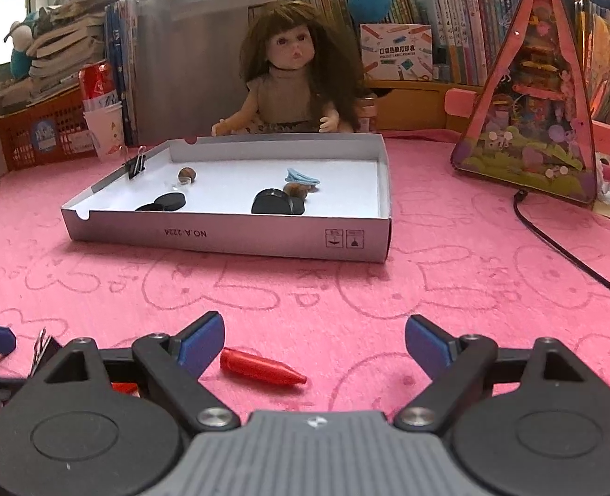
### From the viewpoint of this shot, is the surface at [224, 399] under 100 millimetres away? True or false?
False.

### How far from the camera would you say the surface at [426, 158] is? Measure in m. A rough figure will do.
0.43 metres.

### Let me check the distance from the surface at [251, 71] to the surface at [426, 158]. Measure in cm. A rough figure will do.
28 centimetres.

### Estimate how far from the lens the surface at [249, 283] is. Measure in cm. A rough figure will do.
23 centimetres.

